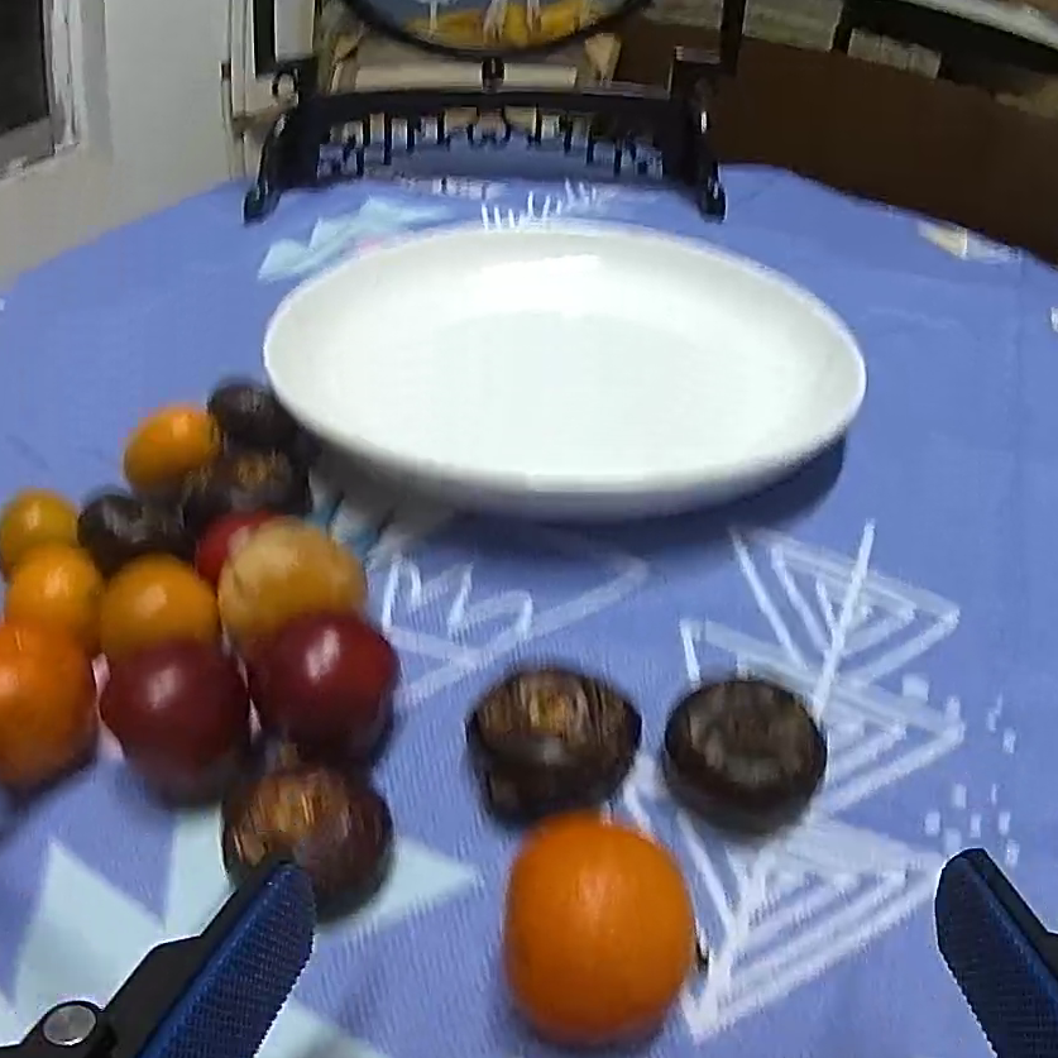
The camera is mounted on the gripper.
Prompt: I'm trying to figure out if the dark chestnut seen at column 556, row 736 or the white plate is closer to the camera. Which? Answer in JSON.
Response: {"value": "dark chestnut"}

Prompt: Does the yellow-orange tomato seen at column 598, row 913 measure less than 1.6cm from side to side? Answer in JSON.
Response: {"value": false}

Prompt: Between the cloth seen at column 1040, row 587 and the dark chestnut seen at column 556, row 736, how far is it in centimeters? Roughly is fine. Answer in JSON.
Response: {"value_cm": 20}

